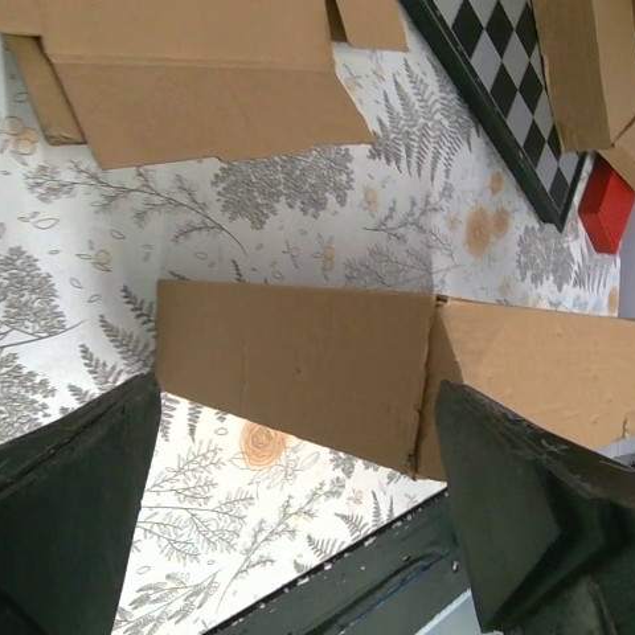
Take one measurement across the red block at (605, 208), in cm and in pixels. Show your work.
Actual span ≈ 8.6 cm
Endpoints: (593, 244), (617, 174)
Span in the image = √((617 - 593)² + (244 - 174)²) = 74 px
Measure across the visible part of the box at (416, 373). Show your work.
Actual span ≈ 5.9 cm
Endpoints: (409, 473), (423, 295)
Span in the image = √((423 - 409)² + (473 - 295)²) = 179 px
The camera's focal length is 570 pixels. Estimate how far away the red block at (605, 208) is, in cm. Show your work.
Distance from the camera = focal length · actual span / span in the image = 570 · 8.6 / 74 = 66.2 cm
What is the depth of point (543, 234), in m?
0.618
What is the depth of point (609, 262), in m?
0.754
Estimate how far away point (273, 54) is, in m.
0.329
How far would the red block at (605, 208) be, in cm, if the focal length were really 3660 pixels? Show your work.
Distance from the camera = focal length · actual span / span in the image = 3660 · 8.6 / 74 = 425.4 cm
